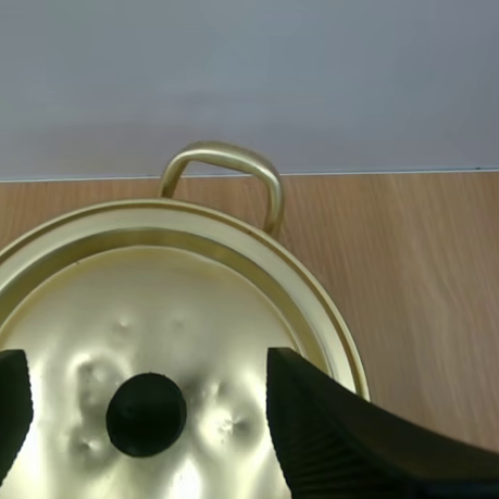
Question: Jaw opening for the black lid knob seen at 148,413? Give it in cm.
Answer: 2.8 cm.

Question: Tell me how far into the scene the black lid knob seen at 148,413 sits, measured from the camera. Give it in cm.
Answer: 14.6 cm.

